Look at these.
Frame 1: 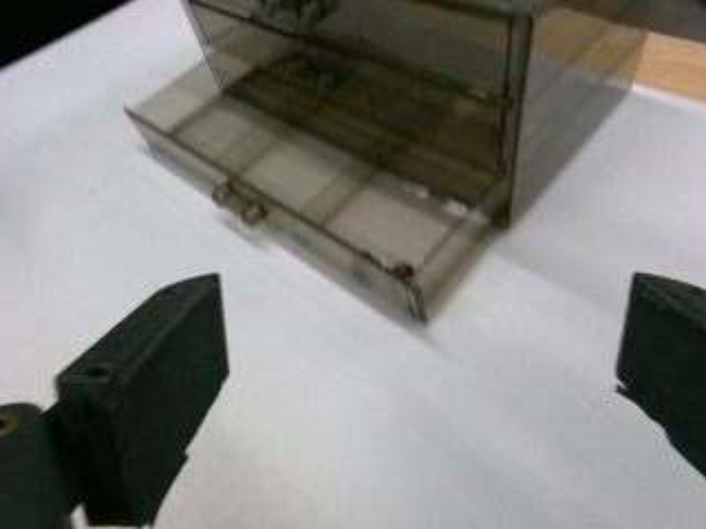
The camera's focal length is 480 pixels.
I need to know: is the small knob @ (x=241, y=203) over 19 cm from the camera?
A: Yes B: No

A

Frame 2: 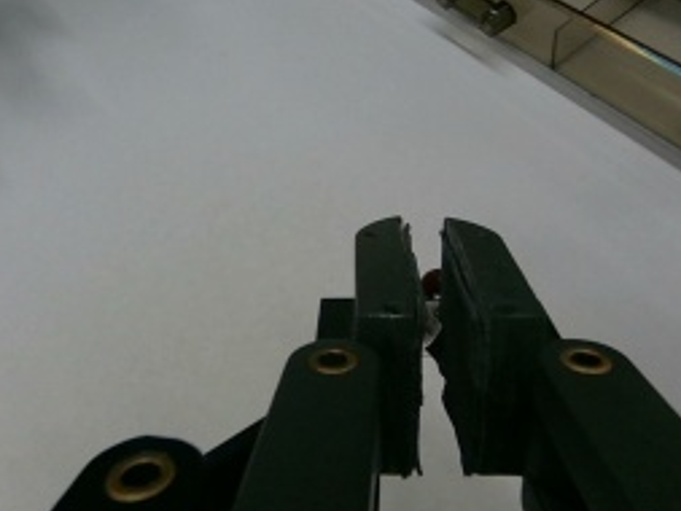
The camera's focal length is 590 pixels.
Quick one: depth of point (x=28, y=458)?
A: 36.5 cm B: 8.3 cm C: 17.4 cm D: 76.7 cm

C

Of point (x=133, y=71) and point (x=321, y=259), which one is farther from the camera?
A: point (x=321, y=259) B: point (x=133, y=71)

B

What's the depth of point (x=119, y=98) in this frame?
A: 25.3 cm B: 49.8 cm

A

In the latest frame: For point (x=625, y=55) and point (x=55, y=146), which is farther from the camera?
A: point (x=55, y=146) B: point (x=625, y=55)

A

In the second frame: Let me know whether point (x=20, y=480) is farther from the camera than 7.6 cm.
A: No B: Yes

B

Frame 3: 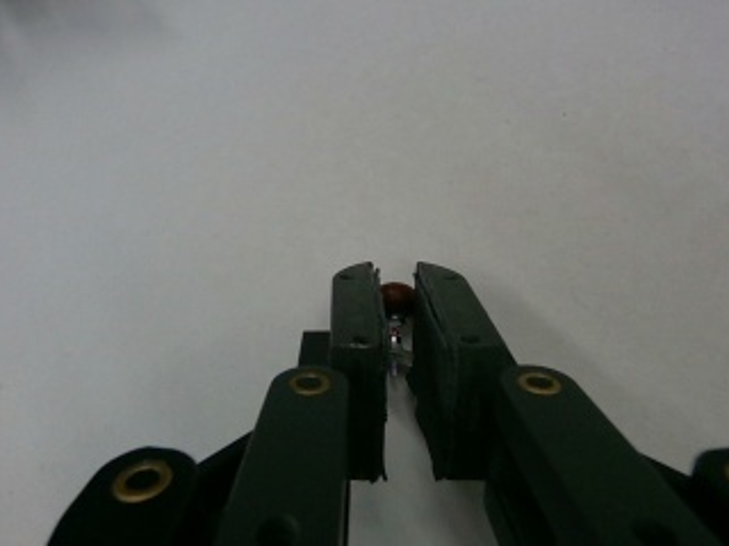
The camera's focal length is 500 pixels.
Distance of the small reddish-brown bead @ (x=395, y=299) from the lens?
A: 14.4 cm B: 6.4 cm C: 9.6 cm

C

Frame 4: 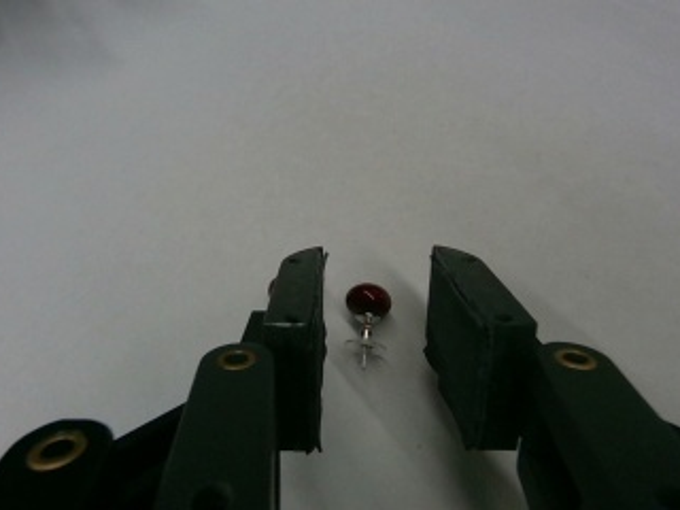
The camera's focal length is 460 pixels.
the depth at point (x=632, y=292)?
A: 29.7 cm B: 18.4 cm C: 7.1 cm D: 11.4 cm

D

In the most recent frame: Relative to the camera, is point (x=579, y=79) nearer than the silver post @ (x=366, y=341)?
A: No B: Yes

A

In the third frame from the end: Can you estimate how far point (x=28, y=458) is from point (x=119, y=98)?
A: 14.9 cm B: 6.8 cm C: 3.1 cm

A

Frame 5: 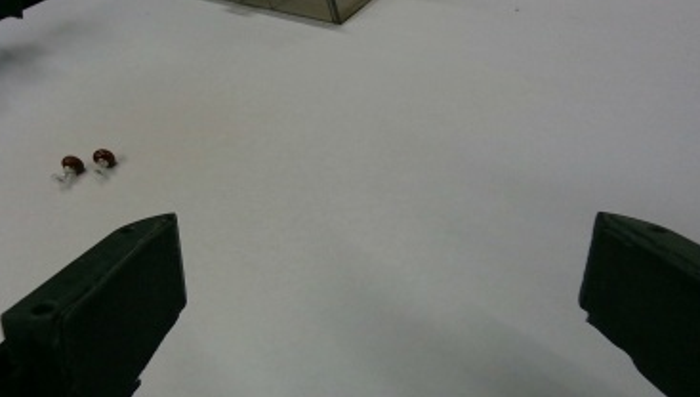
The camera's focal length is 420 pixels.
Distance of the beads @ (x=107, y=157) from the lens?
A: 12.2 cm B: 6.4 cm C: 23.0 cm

C

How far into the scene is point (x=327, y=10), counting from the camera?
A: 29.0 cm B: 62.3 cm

A

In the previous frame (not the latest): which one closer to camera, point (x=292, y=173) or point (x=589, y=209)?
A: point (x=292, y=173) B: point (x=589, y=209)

B

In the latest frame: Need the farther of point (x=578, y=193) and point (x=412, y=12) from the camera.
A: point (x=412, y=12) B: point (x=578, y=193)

A

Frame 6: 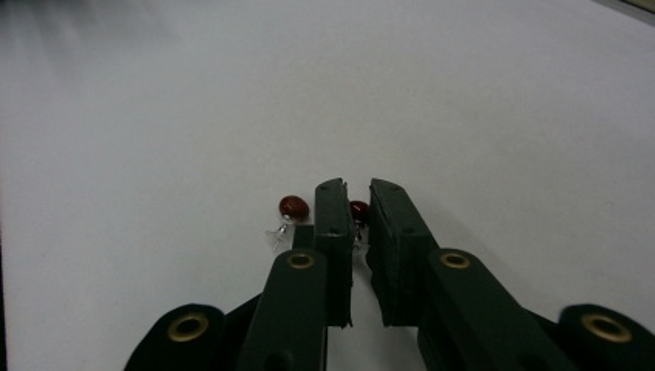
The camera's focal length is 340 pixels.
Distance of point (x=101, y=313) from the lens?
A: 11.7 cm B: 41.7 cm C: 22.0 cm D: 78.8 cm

A

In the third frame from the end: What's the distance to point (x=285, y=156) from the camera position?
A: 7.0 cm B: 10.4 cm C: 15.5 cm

C

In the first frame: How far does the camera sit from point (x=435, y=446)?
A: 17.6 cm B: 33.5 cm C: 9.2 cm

A

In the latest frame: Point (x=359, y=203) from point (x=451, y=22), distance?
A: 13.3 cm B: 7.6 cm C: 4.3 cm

A

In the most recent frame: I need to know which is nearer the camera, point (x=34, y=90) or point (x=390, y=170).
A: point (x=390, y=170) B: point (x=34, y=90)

A

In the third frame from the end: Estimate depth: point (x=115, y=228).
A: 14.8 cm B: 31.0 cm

A

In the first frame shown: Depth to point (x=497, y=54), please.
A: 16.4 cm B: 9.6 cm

A

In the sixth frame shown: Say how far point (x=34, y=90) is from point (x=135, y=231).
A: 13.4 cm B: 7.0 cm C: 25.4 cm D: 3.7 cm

A

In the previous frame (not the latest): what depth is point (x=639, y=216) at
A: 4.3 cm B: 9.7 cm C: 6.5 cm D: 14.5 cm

D

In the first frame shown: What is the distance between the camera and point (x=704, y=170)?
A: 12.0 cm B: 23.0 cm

B

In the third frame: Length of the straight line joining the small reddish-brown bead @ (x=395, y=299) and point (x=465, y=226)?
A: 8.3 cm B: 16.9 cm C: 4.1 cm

C

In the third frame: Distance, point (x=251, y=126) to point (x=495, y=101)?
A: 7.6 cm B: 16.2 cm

A

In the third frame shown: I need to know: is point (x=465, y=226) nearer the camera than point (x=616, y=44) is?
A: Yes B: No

A

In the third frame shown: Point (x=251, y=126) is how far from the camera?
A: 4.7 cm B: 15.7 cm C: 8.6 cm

B

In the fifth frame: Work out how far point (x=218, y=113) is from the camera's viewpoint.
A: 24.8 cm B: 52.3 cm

A

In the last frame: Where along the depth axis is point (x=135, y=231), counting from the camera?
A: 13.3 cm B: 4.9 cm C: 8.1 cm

A

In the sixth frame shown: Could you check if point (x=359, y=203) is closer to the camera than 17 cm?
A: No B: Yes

B

